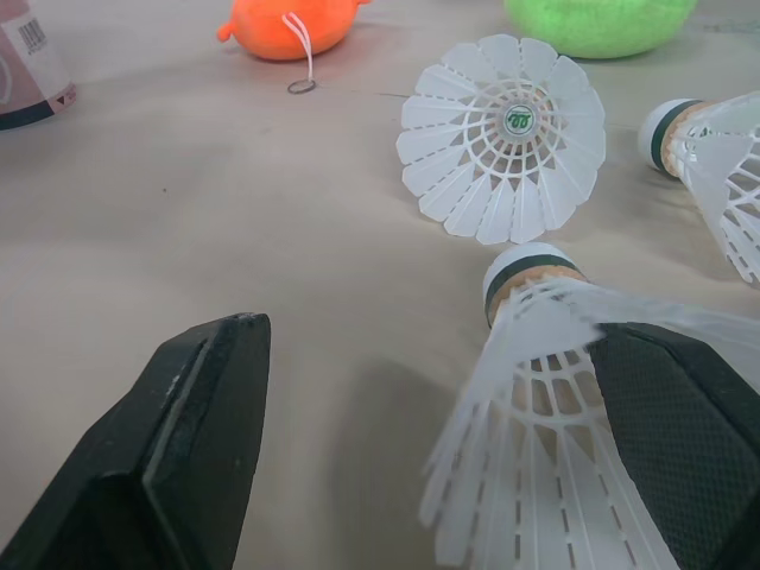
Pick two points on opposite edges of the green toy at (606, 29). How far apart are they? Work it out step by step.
True span ≈ 8.3 cm
Edge pixels: (519, 29), (678, 29)
Span in the image = 678 − 519 = 159 px
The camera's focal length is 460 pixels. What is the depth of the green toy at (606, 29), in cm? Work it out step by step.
Depth = focal length × true span ÷ span in the image = 460 × 8.3 ÷ 159 = 24.0 cm
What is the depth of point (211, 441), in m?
0.06
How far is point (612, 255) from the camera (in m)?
0.16
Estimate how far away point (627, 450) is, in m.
0.08
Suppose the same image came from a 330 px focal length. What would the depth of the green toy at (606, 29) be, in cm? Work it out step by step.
Depth = focal length × true span ÷ span in the image = 330 × 8.3 ÷ 159 = 17.2 cm
